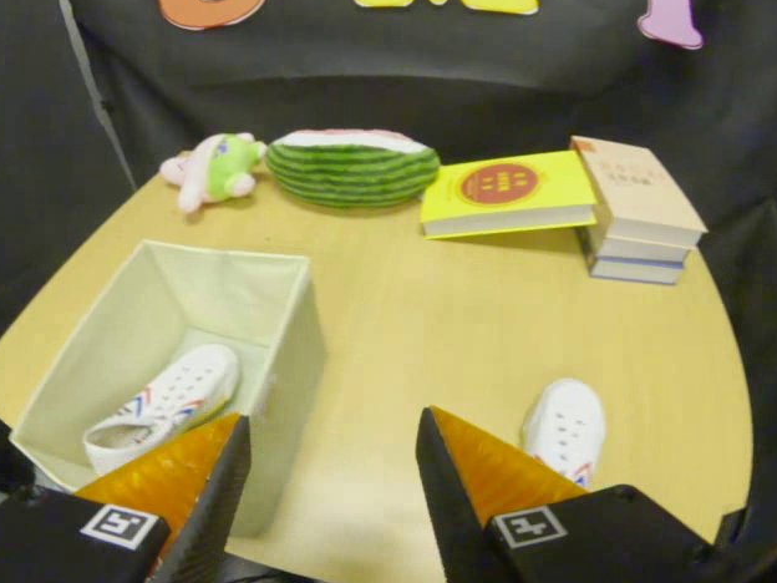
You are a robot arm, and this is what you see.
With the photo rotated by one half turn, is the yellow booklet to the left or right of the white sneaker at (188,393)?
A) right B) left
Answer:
B
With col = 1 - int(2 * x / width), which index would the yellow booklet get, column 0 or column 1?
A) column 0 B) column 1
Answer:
A
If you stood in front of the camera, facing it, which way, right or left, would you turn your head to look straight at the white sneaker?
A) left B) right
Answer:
B
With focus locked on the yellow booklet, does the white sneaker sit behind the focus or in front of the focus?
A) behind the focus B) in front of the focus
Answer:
B
